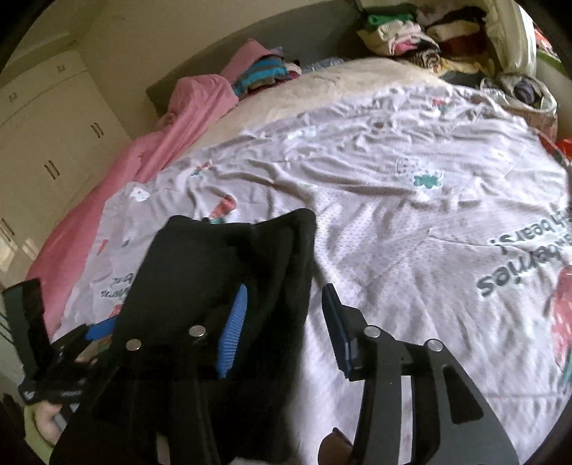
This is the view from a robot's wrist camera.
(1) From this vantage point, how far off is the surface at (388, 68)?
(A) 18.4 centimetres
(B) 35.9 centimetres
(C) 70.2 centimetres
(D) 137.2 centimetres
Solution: (C) 70.2 centimetres
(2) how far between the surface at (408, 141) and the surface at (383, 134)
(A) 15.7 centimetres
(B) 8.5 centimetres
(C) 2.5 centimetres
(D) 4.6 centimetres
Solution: (D) 4.6 centimetres
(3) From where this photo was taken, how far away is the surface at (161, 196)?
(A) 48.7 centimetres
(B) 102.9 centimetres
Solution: (A) 48.7 centimetres
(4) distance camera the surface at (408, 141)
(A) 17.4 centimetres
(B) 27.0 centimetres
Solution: (B) 27.0 centimetres
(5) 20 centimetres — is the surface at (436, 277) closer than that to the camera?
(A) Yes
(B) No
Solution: (A) Yes
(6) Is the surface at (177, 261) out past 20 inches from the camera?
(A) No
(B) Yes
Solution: (A) No
